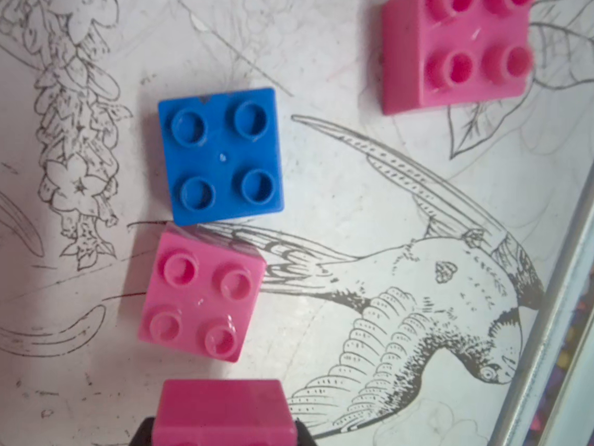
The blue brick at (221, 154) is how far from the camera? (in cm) 9.5
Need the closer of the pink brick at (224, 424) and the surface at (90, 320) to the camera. pink brick at (224, 424)
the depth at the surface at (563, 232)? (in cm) 15.3
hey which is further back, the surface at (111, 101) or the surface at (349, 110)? surface at (349, 110)
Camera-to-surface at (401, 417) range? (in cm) 14.7
